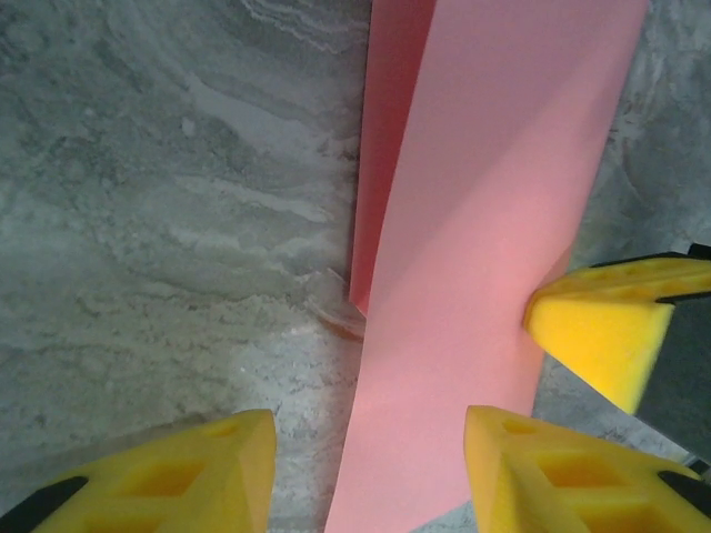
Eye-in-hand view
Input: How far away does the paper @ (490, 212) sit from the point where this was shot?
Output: 12.8 cm, roughly.
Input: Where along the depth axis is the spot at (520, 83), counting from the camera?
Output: 11.9 cm, roughly.
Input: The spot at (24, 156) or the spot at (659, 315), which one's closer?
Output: Looks like the spot at (24, 156).
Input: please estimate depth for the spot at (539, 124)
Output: The depth is 12.8 cm.
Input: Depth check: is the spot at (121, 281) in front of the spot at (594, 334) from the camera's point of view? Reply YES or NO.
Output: YES
